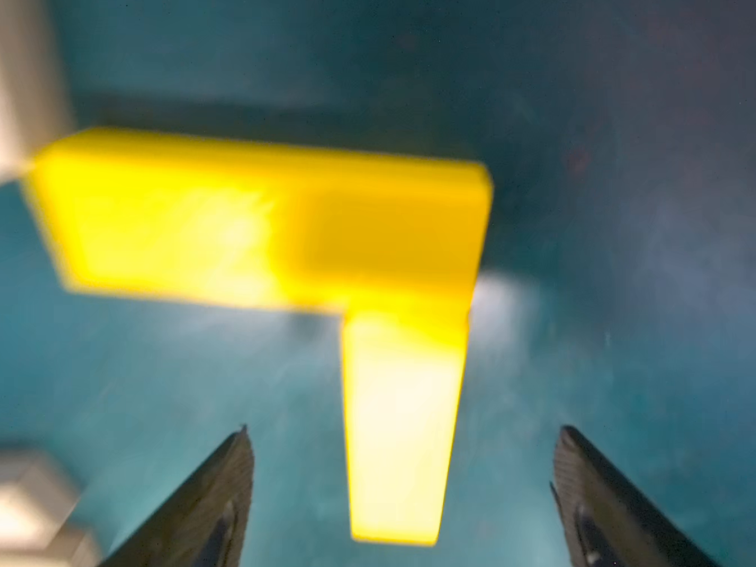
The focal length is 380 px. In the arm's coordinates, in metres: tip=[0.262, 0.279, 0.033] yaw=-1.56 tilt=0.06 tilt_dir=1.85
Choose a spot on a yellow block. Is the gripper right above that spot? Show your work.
Yellow block: at (259, 225)
Spot straight below the gripper: (399, 430)
Error right in the picture: about -0.030 m
Error up in the picture: about 0.056 m
Picture right, in the arm's axes = (cos(yaw), sin(yaw)) = (cos(-1.56), sin(-1.56)) = (0.011, -1.000)
Picture up, in the arm's axes = (-sin(yaw), cos(yaw)) = (1.000, 0.011)
Move = error right * picture right + error up * picture up = -0.030 * (0.011, -1.000) + 0.056 * (1.000, 0.011) = (0.056, 0.031) m
New position = tip + move = (0.262, 0.279) + (0.056, 0.031) = (0.318, 0.310) m
Length of the move = sqrt(0.056^2 + 0.031^2) = 0.064 m
Lined up (within 0.02 m)? 0.064 >= 0.02, so no
